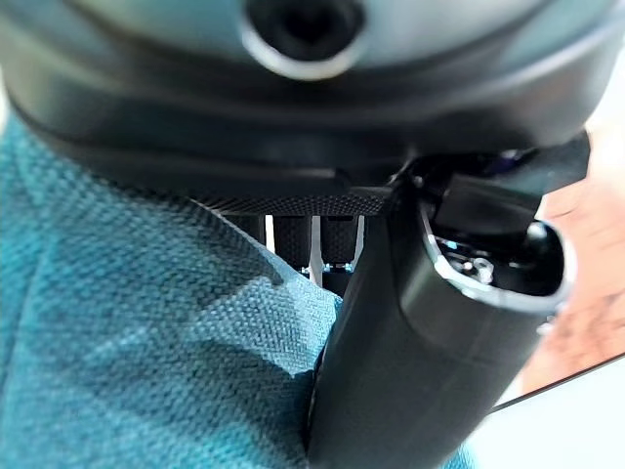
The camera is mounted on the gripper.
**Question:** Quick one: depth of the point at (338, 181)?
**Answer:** 67 millimetres from the camera.

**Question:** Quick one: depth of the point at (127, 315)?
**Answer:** 68 millimetres from the camera.

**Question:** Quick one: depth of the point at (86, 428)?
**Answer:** 60 millimetres from the camera.

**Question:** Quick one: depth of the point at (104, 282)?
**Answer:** 63 millimetres from the camera.

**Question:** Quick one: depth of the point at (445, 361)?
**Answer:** 63 millimetres from the camera.

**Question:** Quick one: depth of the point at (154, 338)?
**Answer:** 70 millimetres from the camera.

